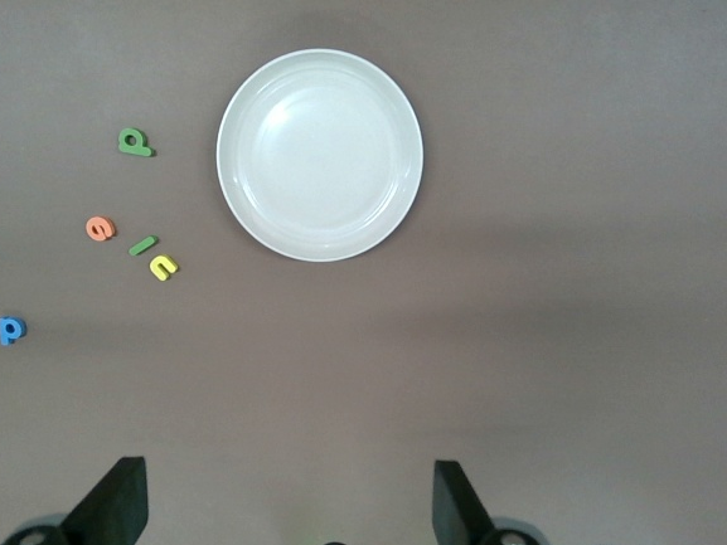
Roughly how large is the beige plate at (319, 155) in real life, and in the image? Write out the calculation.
Actual span ≈ 19.9 cm
Opposite edges: (319, 49), (319, 262)
Apparent span = 262 − 49 = 213 px
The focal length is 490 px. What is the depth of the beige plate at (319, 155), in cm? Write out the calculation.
Distance from the camera = focal length × actual span ÷ apparent span = 490 × 19.9 ÷ 213 = 45.8 cm
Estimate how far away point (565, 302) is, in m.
0.54
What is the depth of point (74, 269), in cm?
53.1
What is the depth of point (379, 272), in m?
0.53
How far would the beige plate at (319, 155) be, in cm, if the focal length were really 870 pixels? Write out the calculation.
Distance from the camera = focal length × actual span ÷ apparent span = 870 × 19.9 ÷ 213 = 81.3 cm
